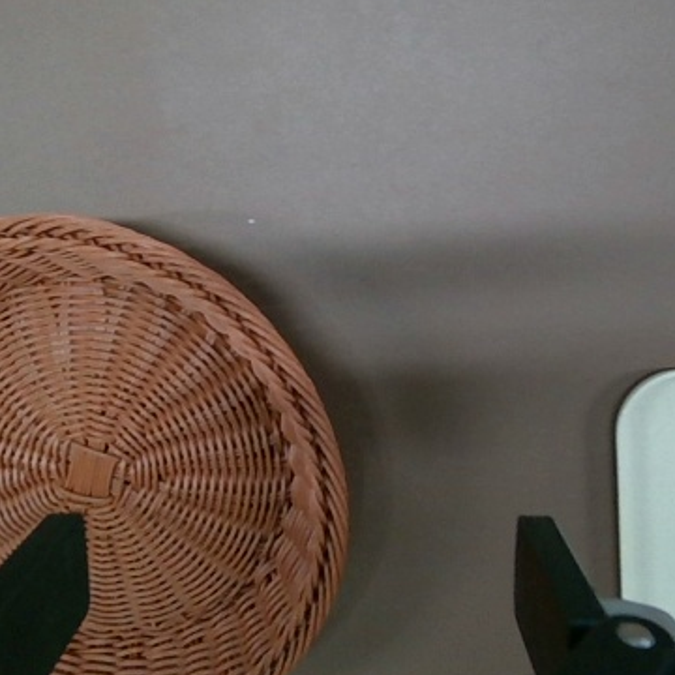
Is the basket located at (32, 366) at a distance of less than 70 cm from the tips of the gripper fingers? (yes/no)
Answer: Yes.
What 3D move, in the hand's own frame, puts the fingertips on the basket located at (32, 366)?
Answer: Left: 17.2 cm, down: 3.1 cm, forward: 24.5 cm.
